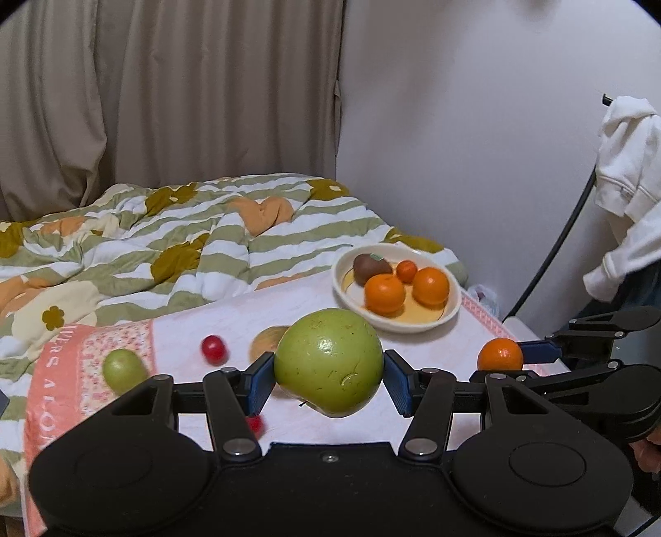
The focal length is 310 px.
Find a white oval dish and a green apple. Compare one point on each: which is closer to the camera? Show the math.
White oval dish: pixel (398, 252), depth ≈ 52.3 cm
Green apple: pixel (329, 357), depth ≈ 12.5 cm
Depths: 12.5 < 52.3
Answer: green apple
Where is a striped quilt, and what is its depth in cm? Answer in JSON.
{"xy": [139, 254], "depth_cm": 74.7}
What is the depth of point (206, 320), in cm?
38.7
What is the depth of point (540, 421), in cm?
6.2
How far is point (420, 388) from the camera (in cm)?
10.7
